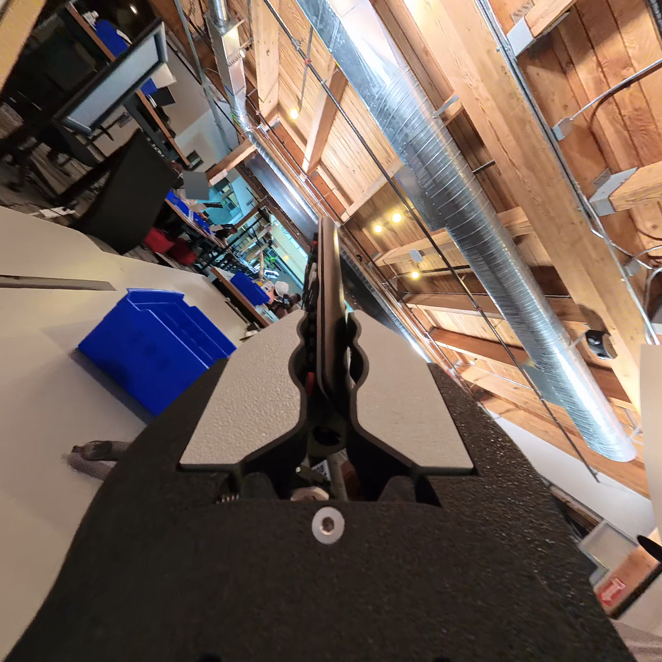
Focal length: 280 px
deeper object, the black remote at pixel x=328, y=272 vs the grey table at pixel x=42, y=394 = The grey table
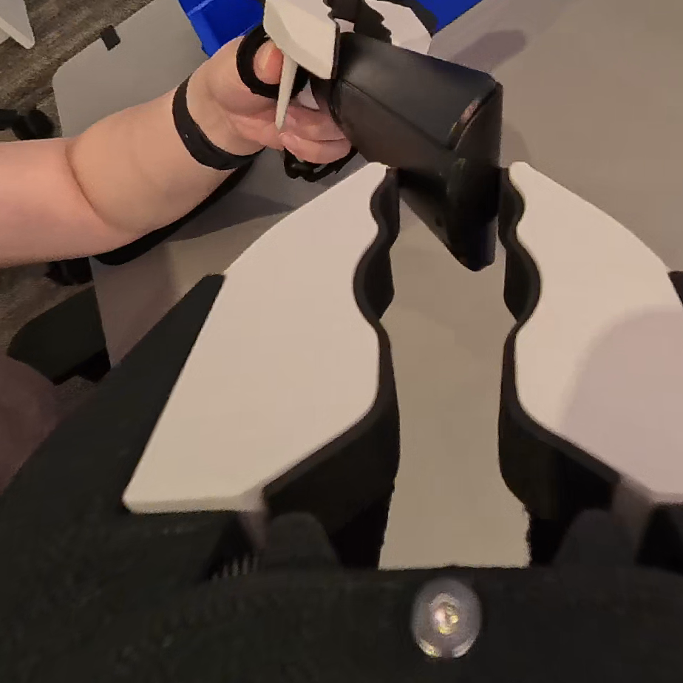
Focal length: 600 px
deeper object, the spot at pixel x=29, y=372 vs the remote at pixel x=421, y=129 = The spot at pixel x=29, y=372
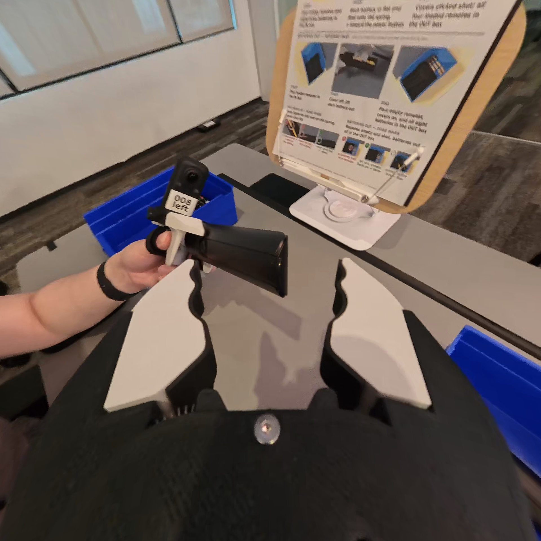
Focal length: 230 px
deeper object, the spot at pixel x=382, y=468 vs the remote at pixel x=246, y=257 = The remote at pixel x=246, y=257
